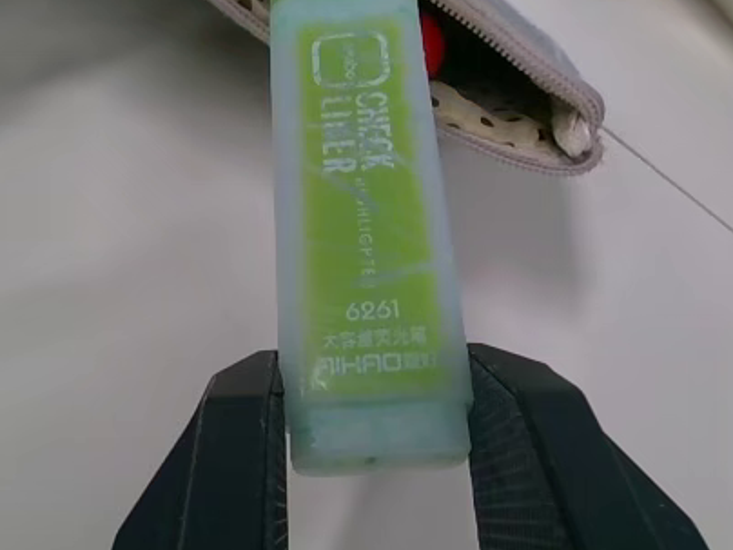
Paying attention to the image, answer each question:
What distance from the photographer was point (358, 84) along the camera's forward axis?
0.354 ft

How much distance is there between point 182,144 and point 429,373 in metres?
0.122

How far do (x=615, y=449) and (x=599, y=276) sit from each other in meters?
0.159

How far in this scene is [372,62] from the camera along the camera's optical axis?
0.110 meters

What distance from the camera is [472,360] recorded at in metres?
0.091

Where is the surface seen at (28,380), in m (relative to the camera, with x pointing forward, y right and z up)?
(0.132, -0.065, -0.020)

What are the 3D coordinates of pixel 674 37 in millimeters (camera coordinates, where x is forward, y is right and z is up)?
(371, 147, 114)

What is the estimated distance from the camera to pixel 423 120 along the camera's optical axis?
0.348 feet

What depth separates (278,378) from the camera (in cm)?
8.8

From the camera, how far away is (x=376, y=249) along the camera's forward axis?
0.316 ft

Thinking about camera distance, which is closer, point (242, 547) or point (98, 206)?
point (242, 547)

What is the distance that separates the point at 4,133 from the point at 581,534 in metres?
0.164

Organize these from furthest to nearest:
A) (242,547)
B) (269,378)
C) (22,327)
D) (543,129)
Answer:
(543,129) > (22,327) > (269,378) > (242,547)

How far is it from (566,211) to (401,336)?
0.161 metres

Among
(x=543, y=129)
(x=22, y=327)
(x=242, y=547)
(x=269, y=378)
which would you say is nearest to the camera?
(x=242, y=547)

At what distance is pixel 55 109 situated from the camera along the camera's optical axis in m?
0.182

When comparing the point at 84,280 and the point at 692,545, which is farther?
the point at 84,280

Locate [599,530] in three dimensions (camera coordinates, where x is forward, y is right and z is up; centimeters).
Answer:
(6.1, 2.0, -2.2)

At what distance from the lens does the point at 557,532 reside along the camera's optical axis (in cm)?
6.3

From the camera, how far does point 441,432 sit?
0.287 ft

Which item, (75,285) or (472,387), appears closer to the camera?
(472,387)
